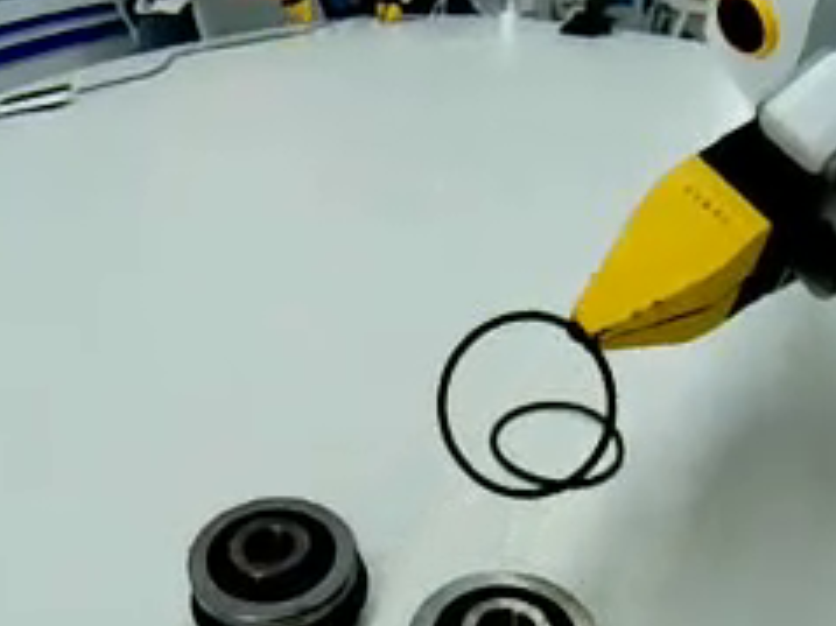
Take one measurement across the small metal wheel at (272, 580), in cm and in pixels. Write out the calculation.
Real size ~ 4.1 cm
Endpoints: (190, 580), (365, 580)
Size in the image = 365 - 190 = 175 px
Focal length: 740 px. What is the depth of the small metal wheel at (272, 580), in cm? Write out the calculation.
Depth = focal length * real size / size in the image = 740 * 4.1 / 175 = 17.3 cm
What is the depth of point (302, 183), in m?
0.463
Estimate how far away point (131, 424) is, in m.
0.244
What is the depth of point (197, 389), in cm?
26.3
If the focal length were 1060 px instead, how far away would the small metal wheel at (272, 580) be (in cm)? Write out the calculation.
Depth = focal length * real size / size in the image = 1060 * 4.1 / 175 = 24.8 cm
